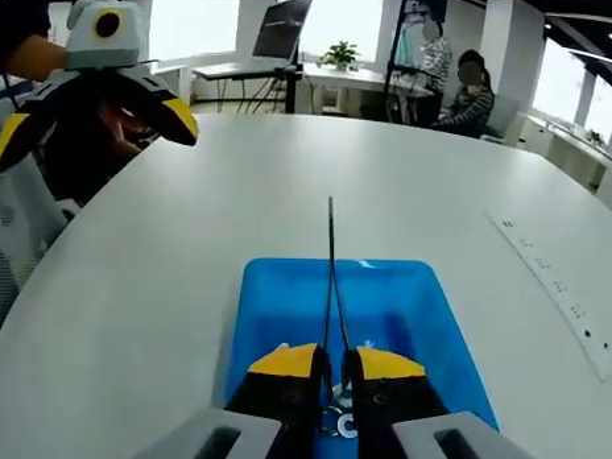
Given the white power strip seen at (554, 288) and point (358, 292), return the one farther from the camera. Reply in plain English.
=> The white power strip seen at (554, 288) is deeper.
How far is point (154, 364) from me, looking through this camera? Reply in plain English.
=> That's 155 mm.
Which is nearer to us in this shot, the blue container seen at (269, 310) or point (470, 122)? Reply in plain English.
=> The blue container seen at (269, 310).
